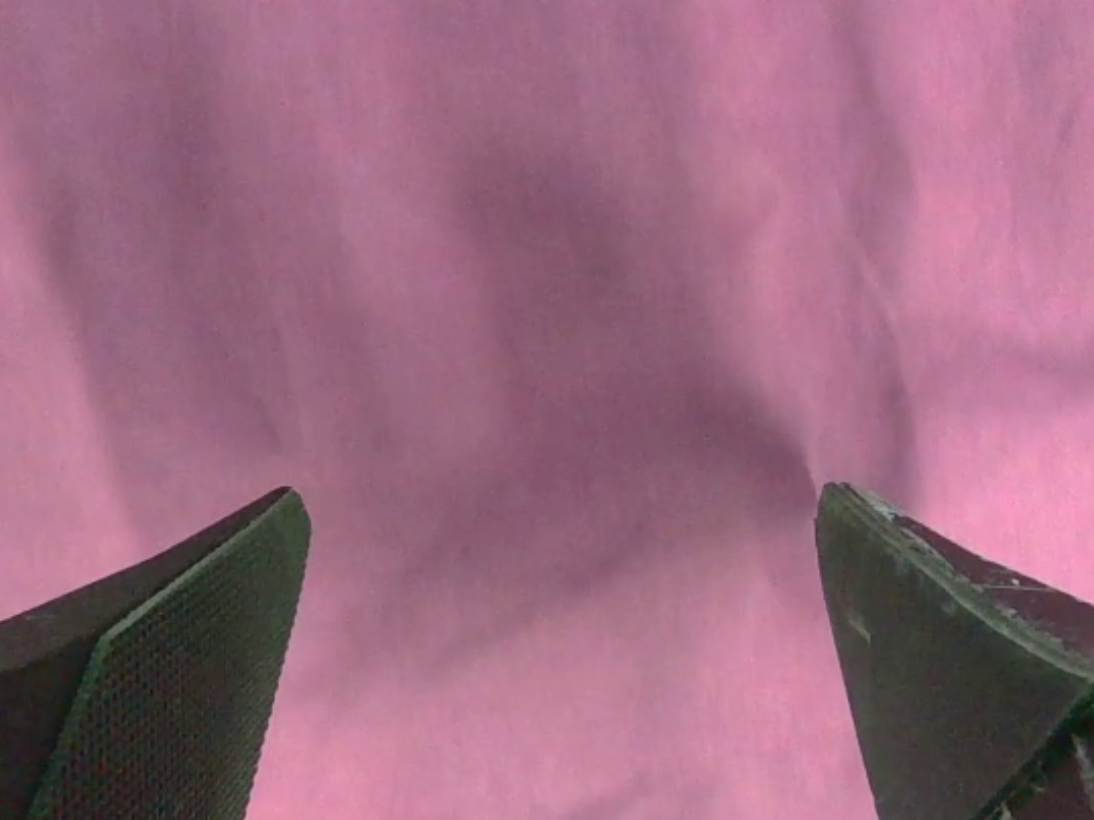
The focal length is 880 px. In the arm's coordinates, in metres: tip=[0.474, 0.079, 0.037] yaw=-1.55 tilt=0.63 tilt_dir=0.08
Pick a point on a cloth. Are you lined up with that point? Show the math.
Cloth: pixel (562, 224)
Spot straight below the gripper: (557, 475)
Error right in the picture ≈ 0.001 m
Error up in the picture ≈ 0.046 m
Picture right, in the arm's axes = (cos(yaw), sin(yaw)) = (cos(-1.55), sin(-1.55)) = (0.021, -1.000)
Picture up, in the arm's axes = (-sin(yaw), cos(yaw)) = (1.000, 0.021)
Move = error right × picture right + error up × picture up = 0.001 × (0.021, -1.000) + 0.046 × (1.000, 0.021) = (0.046, 0.000) m
Goal = tip + move = (0.474, 0.079) + (0.046, 0.000) = (0.520, 0.079) m
Length of the move = √(0.046² + 0.000²) = 0.046 m
Lined up (within 0.02 m)? 0.046 ≥ 0.02, so no
